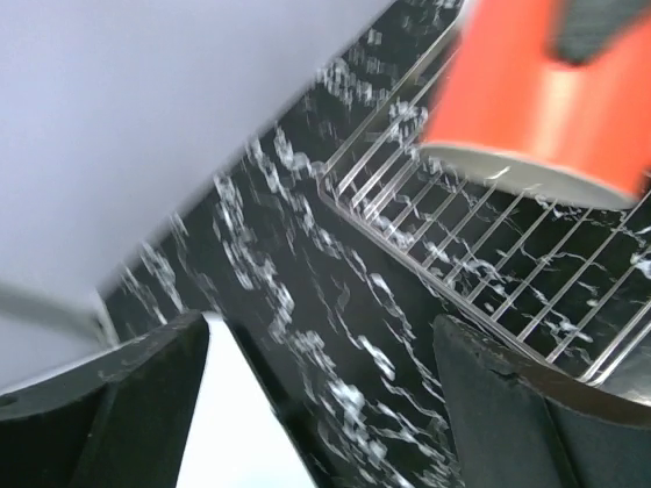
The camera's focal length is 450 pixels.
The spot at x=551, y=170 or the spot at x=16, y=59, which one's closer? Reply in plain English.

Checking the spot at x=16, y=59 against the spot at x=551, y=170, the one with less depth is the spot at x=551, y=170.

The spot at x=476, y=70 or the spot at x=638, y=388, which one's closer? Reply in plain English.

Checking the spot at x=638, y=388 against the spot at x=476, y=70, the one with less depth is the spot at x=476, y=70.

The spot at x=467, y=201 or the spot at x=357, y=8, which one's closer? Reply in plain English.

Checking the spot at x=357, y=8 against the spot at x=467, y=201, the one with less depth is the spot at x=467, y=201.

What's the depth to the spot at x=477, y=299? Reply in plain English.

From the viewpoint of this photo, the spot at x=477, y=299 is 0.456 m away.

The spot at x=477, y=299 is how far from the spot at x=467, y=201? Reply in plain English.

Going straight from the spot at x=467, y=201 to the spot at x=477, y=299 covers 0.114 m.

